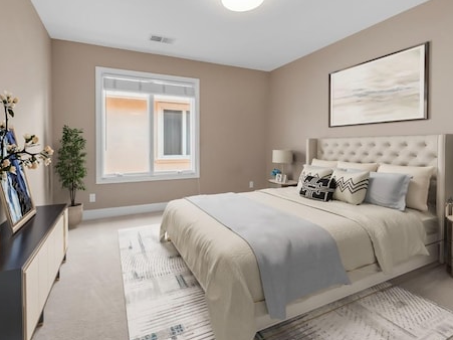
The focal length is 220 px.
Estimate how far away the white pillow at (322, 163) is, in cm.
337.8
